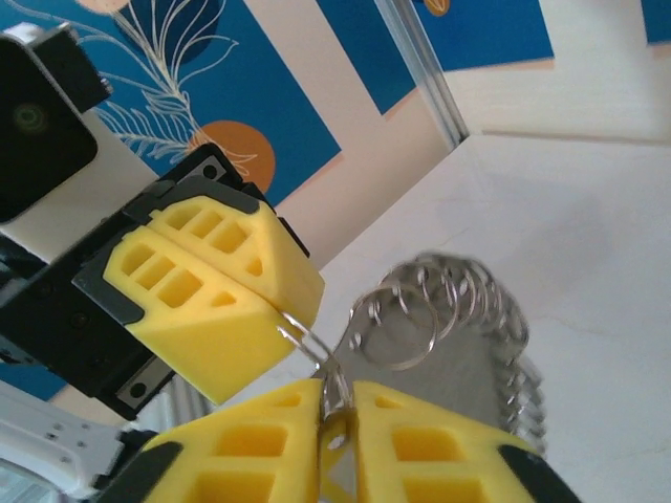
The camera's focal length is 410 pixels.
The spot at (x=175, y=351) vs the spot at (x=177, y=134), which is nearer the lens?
The spot at (x=175, y=351)

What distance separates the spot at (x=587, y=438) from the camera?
Approx. 346 millimetres

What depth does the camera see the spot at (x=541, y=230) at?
Approx. 546 millimetres

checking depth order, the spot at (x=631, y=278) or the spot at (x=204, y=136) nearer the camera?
The spot at (x=631, y=278)

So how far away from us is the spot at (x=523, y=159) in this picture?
Approx. 680 millimetres

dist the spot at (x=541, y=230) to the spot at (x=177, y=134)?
Approx. 572 millimetres

